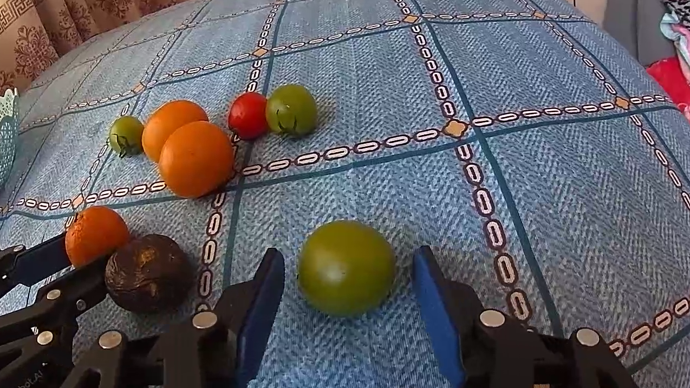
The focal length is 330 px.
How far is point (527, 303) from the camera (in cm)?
10.2
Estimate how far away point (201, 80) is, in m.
0.248
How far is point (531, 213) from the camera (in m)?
0.125
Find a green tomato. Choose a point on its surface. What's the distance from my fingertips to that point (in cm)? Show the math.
Where the fingertips would meet: pixel (351, 261), depth ≈ 12.9 cm
Green tomato: pixel (346, 266), depth ≈ 10.0 cm
Forward = object depth − fingertip depth = 10.0 − 12.9 = -2.9 cm
Right of the fingertips ≈ -0.2 cm
Down from the fingertips ≈ -0.6 cm
Total distance = √(forward² + right² + down²) = √((-2.9)² + (-0.2)² + (-0.6)²) = 3.0 cm
